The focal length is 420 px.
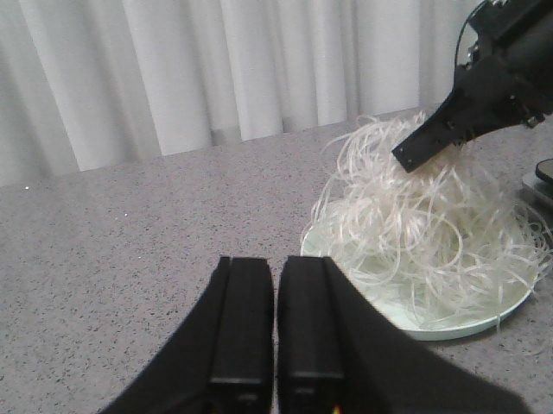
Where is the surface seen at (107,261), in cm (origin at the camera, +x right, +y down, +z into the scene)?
(-17.4, 7.6, 43.7)

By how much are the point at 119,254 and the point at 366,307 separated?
407 mm

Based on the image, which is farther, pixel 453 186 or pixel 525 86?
pixel 453 186

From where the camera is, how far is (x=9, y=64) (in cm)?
63.4

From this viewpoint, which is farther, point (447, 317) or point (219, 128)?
point (219, 128)

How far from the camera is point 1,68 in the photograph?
0.63m

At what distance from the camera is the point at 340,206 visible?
35.5 centimetres

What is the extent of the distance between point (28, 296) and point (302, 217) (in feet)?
0.92

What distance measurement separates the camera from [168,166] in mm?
641

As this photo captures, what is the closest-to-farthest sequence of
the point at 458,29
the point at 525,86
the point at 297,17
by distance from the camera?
the point at 525,86, the point at 297,17, the point at 458,29

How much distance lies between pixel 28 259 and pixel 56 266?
46mm

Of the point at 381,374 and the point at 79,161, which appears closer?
the point at 381,374

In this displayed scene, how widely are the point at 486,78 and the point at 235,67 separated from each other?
0.45 m

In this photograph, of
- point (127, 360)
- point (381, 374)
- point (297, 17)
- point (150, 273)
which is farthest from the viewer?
point (297, 17)

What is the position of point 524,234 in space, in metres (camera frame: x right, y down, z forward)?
(0.196, 0.037, 0.339)

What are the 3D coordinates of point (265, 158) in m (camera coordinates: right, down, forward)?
(-0.017, -0.043, 0.618)

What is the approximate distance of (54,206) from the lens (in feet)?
1.88

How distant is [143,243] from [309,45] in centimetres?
39.7

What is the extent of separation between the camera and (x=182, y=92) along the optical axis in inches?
25.89

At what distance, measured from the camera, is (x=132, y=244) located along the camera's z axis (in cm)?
46.1

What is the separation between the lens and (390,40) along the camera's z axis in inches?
26.25

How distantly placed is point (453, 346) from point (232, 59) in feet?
1.64

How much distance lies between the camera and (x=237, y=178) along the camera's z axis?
57.0 centimetres
